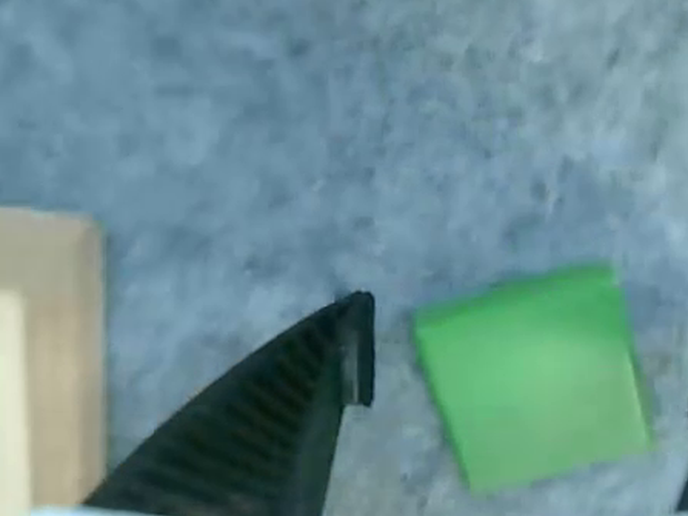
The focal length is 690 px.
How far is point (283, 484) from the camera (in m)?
0.083
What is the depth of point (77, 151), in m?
0.119
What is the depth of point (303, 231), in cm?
12.2
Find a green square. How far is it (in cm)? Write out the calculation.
Location: (528, 361)
Opposite edges: (437, 404), (633, 352)
Size in the image = √((633 − 437)² + (404 − 352)²) = 203 px
True size ≈ 3.5 cm
Distance = focal length × true size ÷ size in the image = 690 × 3.5 ÷ 203 = 11.9 cm
